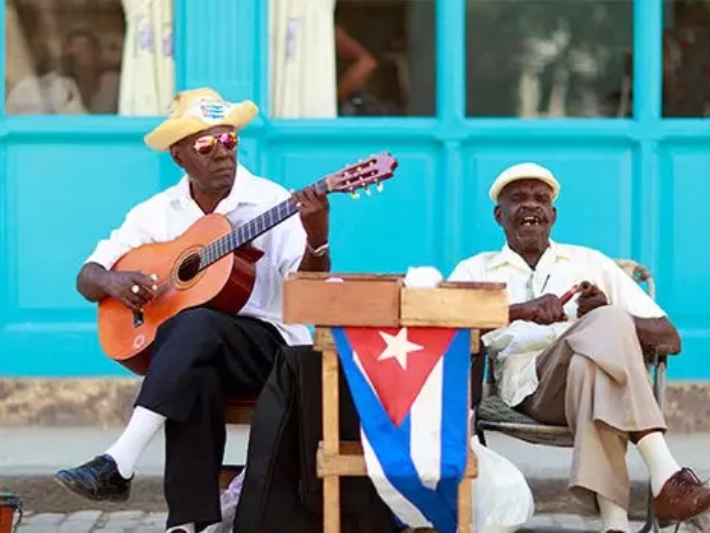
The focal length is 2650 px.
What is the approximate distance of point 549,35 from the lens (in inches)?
478

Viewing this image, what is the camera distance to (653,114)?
1161 centimetres

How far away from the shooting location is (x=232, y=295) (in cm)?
832

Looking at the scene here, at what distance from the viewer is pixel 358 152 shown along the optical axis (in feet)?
38.1

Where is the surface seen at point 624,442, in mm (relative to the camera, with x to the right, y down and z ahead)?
(824, 538, 8088)

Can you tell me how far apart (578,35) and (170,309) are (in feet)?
14.0

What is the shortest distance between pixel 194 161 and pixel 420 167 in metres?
2.95

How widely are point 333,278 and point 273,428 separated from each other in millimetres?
739

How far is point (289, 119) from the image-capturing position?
11675mm

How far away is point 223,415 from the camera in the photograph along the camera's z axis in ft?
27.1

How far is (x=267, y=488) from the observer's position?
7933 mm

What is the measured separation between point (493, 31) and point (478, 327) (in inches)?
193

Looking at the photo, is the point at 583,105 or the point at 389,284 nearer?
the point at 389,284

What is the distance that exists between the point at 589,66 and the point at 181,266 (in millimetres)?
4098

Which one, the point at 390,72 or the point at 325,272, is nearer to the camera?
the point at 325,272

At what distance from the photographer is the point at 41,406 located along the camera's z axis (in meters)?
11.3

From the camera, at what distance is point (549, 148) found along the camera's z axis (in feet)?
38.1

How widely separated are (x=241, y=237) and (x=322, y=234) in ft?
0.83

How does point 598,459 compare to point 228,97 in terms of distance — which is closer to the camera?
point 598,459

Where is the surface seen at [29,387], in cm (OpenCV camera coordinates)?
(-139, 52, 1127)

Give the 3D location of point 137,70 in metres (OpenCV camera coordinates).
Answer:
(-0.97, -0.88, 11.85)
